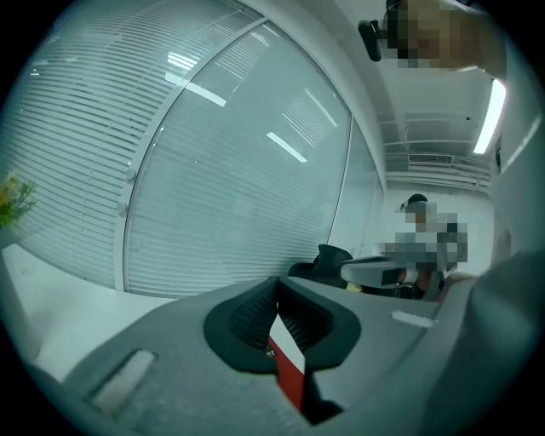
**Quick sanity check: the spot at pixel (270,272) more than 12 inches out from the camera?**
yep

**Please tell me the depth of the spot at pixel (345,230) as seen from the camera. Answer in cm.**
109.2 centimetres

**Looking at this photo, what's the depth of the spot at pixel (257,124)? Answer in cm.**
46.8 centimetres

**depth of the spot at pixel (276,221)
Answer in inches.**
23.8 inches

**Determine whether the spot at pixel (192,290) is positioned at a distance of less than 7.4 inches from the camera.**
nope

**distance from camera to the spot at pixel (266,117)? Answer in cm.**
48.5 centimetres

